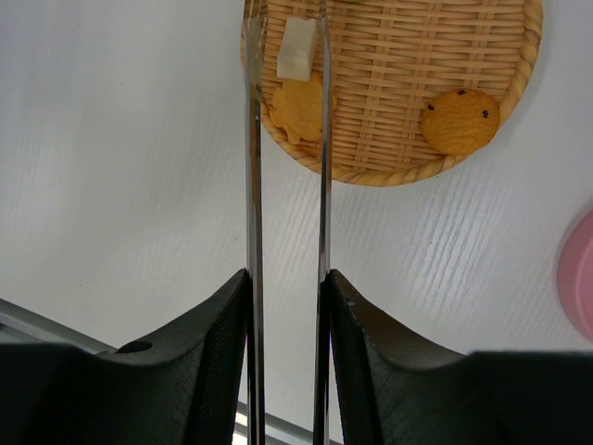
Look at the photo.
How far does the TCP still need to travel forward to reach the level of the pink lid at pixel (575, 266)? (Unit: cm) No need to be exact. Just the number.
4
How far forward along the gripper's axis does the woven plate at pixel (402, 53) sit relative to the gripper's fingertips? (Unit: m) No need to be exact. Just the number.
0.15
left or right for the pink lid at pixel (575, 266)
right
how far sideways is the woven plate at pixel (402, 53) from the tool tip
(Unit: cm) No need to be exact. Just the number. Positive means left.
-7
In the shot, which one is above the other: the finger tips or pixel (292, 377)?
the finger tips
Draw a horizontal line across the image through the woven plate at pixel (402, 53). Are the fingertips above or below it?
below
